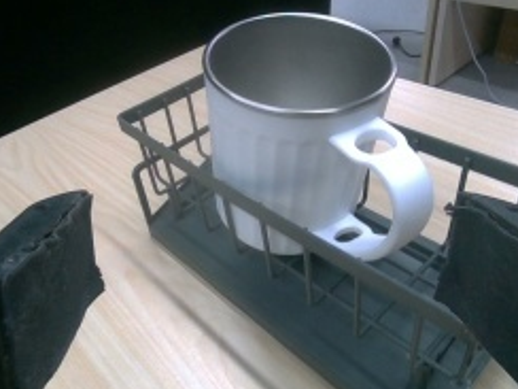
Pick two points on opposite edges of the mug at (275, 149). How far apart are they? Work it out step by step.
True size ≈ 8.1 cm
Opposite edges: (214, 168), (380, 118)
Apparent size = √((380 - 214)² + (168 - 118)²) = 173 px
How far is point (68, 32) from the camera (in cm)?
103.2
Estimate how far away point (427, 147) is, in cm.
23.4
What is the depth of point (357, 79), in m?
0.238
